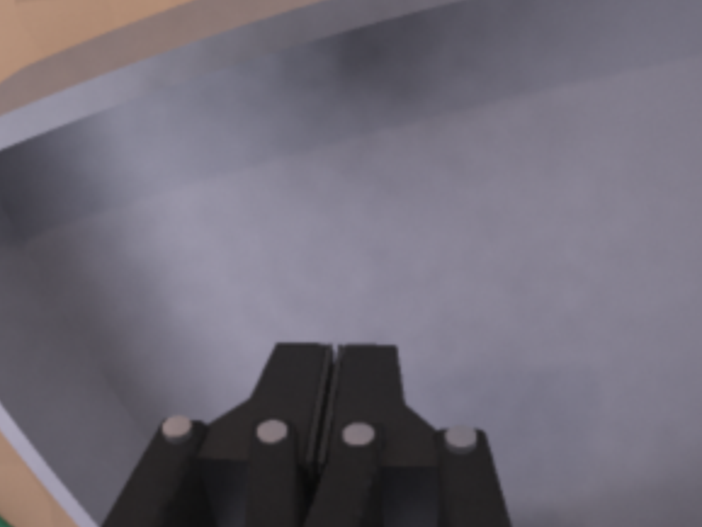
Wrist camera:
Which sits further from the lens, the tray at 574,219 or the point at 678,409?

the point at 678,409

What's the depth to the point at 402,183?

7.2 inches

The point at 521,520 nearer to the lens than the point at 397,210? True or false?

false

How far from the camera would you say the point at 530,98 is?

6.7 inches

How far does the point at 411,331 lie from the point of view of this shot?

8.2 inches

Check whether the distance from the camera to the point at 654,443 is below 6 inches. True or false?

false

